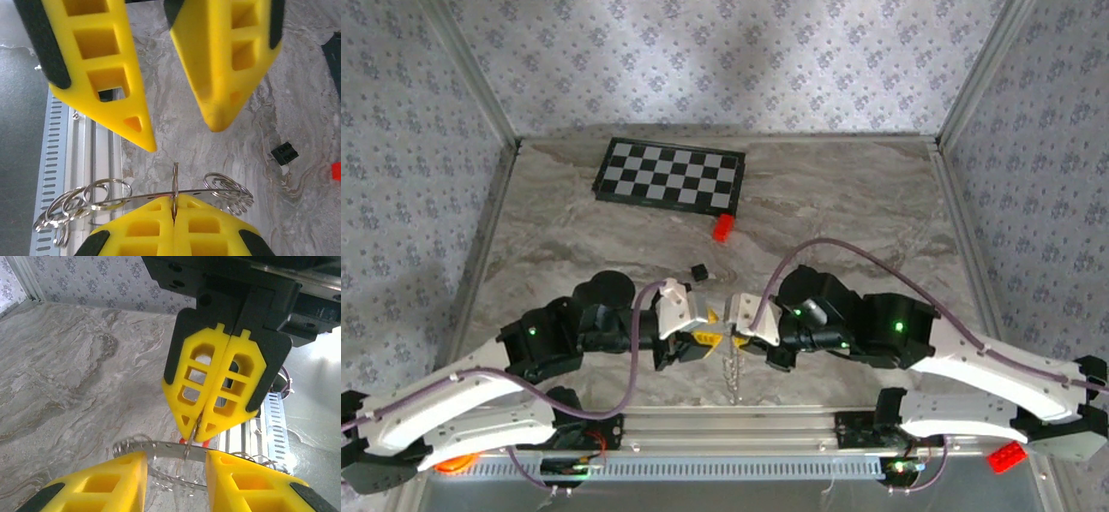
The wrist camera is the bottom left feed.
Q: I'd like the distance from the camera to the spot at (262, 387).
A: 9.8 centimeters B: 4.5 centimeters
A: A
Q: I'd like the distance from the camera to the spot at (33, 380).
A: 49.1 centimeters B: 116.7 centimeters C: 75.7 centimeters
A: A
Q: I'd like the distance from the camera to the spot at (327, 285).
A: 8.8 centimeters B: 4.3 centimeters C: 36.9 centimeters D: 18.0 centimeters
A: A
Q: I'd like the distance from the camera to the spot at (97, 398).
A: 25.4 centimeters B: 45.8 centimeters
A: B
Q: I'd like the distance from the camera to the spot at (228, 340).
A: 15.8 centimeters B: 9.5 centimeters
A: B
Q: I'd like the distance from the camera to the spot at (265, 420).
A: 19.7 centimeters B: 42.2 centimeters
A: B
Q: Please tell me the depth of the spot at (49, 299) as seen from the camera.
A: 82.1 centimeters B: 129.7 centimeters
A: A
